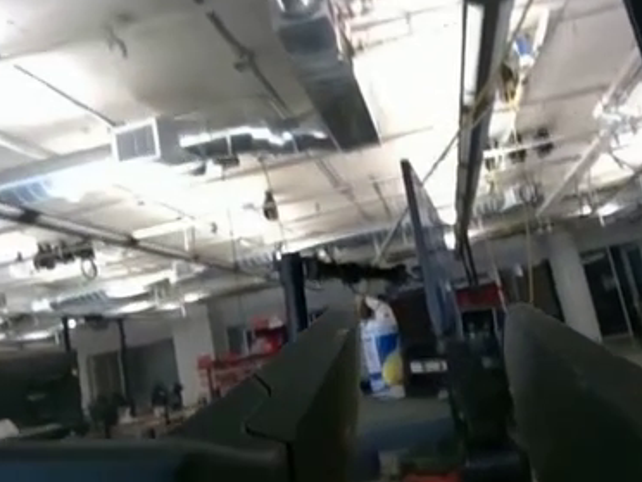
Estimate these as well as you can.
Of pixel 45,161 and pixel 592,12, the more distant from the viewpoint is pixel 45,161.
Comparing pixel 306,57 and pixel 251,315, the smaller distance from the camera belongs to pixel 306,57.
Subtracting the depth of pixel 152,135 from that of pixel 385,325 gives -198 cm.
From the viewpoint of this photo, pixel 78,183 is 375 cm away.
